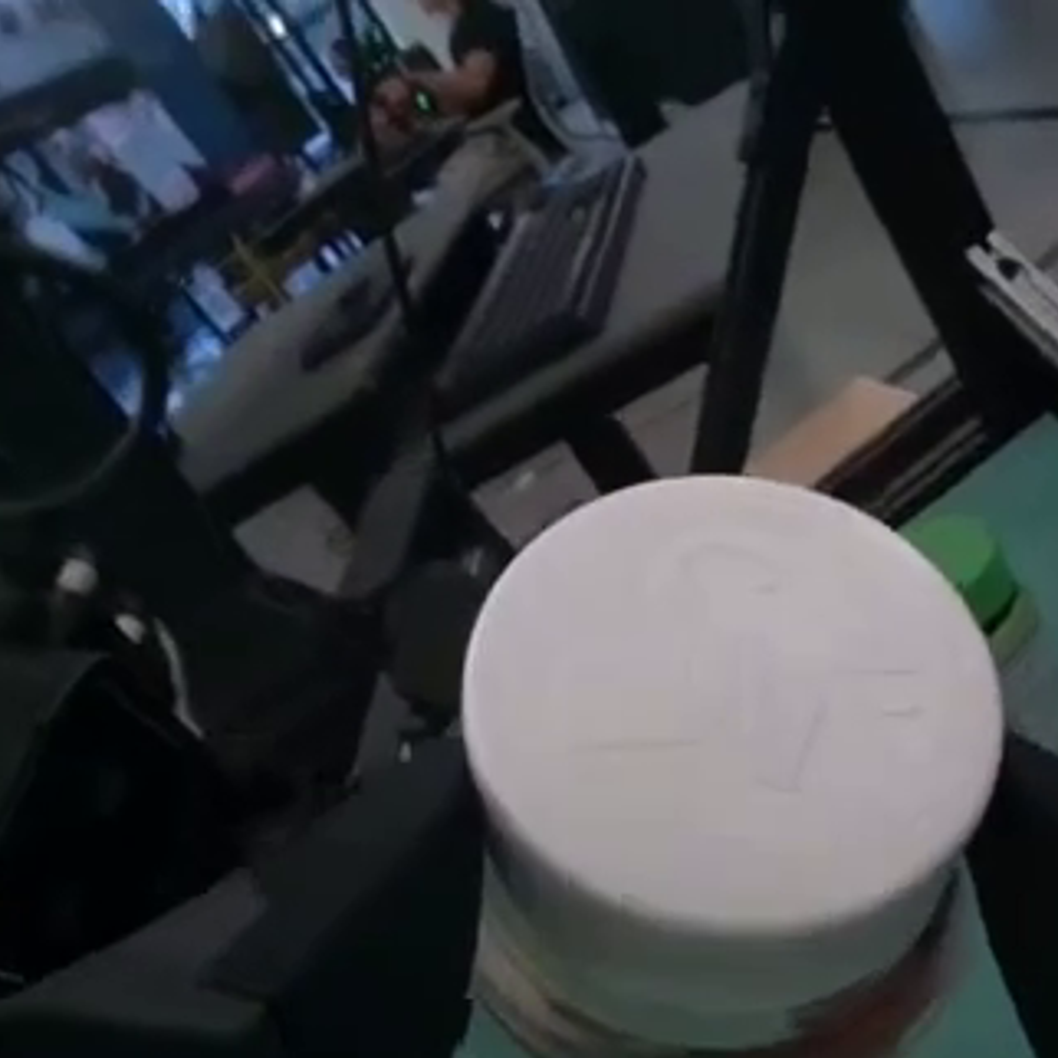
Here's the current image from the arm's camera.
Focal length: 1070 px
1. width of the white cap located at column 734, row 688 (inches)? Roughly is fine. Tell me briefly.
It's about 2 inches across.
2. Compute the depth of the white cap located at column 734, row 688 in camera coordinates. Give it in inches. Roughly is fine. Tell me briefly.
The depth is 4 inches.
